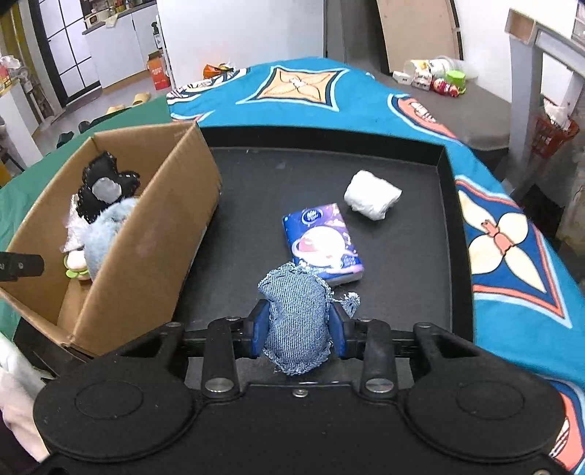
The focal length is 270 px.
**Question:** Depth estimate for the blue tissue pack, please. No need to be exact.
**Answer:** 216 mm

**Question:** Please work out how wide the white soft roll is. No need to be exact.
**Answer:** 44 mm

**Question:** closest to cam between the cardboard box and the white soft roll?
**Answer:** the cardboard box

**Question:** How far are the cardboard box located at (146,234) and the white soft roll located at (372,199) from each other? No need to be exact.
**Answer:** 183 mm

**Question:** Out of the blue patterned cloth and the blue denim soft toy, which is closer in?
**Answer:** the blue denim soft toy

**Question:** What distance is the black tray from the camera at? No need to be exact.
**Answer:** 265 mm

